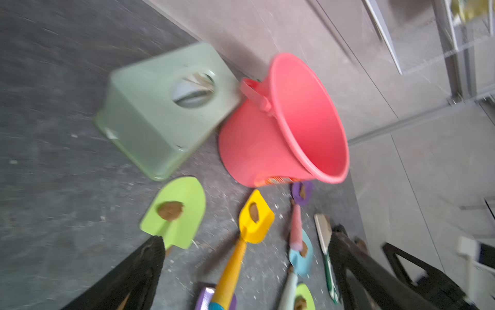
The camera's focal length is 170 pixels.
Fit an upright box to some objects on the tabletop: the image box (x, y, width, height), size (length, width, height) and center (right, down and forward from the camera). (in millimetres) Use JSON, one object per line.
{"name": "green plastic box", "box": [95, 43, 146, 138], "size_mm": [172, 111, 100], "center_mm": [-103, -67, 267]}

